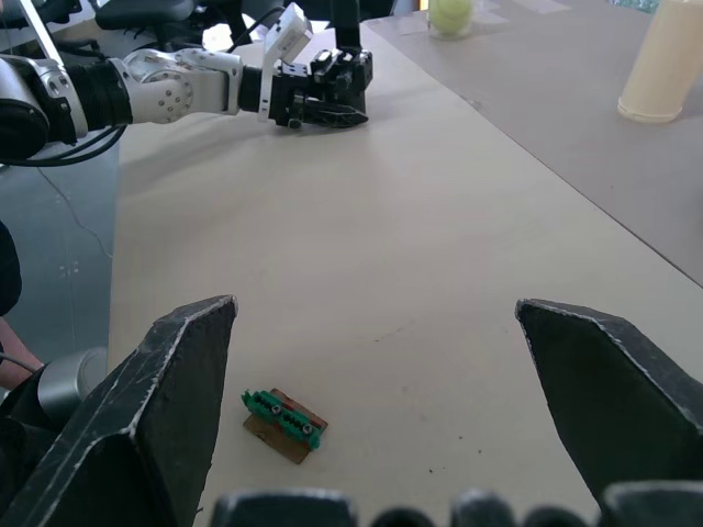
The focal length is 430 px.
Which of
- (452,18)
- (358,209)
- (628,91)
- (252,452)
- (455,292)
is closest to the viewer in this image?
(252,452)

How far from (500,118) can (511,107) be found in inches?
1.21

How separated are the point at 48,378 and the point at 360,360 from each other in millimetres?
367

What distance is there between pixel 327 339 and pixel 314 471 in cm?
8.0

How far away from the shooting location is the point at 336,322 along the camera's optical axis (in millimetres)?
281

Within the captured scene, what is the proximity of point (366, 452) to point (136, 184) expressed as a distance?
34.7 centimetres

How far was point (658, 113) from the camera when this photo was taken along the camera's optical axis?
44.8 centimetres

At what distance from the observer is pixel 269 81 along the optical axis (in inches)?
17.57

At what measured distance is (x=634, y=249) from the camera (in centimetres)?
31.8

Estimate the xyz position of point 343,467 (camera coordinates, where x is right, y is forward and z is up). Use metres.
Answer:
(-0.004, 0.213, -0.104)

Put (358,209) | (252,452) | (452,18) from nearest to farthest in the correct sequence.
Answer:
(252,452), (358,209), (452,18)

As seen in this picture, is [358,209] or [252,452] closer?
[252,452]

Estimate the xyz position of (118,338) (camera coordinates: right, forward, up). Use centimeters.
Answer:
(-15.6, 28.5, -5.3)

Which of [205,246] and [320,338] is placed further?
[205,246]

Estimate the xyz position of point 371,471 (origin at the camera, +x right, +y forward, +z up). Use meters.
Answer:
(0.010, 0.211, -0.105)

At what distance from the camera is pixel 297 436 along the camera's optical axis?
0.220m

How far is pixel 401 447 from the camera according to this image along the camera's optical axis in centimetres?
21.9

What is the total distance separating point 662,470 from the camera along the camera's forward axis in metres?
0.062

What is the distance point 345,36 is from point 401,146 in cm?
13.2

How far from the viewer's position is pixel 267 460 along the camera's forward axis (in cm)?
21.8

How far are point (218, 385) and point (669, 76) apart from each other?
52.9 cm

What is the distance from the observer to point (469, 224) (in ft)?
1.141

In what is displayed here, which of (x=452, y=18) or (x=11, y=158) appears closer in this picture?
(x=11, y=158)
